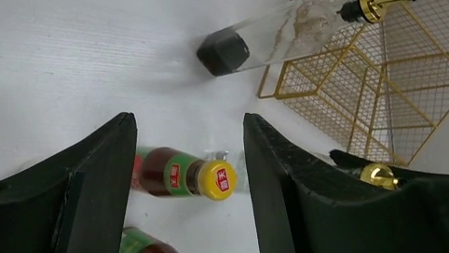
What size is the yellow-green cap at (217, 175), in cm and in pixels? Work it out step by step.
Real size ≈ 3.2 cm
Endpoints: (217, 161), (217, 200)
Size in the image = 200 − 161 = 39 px
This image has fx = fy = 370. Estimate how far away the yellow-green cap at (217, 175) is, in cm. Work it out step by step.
Depth = focal length × real size / size in the image = 370 × 3.2 / 39 = 30.4 cm
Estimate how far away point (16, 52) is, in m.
0.397
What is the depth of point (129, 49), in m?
0.474
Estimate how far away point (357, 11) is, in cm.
34.1
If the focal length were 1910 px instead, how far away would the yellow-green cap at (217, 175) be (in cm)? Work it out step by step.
Depth = focal length × real size / size in the image = 1910 × 3.2 / 39 = 156.7 cm
